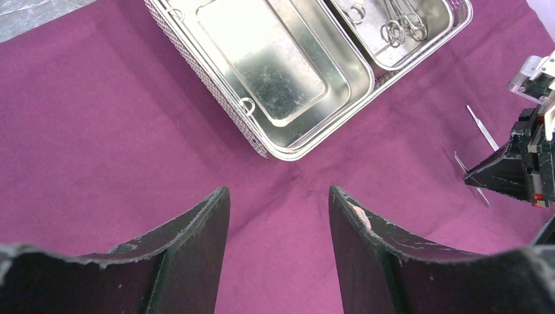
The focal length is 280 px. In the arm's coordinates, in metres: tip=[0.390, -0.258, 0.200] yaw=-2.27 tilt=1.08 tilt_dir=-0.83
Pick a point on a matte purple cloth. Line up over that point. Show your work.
Matte purple cloth: at (124, 144)
Where the gripper would land: (241, 201)
Offset right in the picture ≈ -0.128 m
Offset up in the picture ≈ 0.060 m
Picture right, in the arm's axes = (cos(yaw), sin(yaw)) = (cos(-2.27), sin(-2.27)) = (-0.644, -0.765)
Picture up, in the arm's axes = (-sin(yaw), cos(yaw)) = (0.765, -0.644)
Move = offset right × picture right + offset up × picture up = -0.128 × (-0.644, -0.765) + 0.060 × (0.765, -0.644) = (0.128, 0.059) m
New position = tip + move = (0.390, -0.258) + (0.128, 0.059) = (0.518, -0.199) m
Distance to move = √(0.128² + 0.059²) = 0.141 m
Lined up to begin with (within 0.02 m)? 0.141 ≥ 0.02, so no
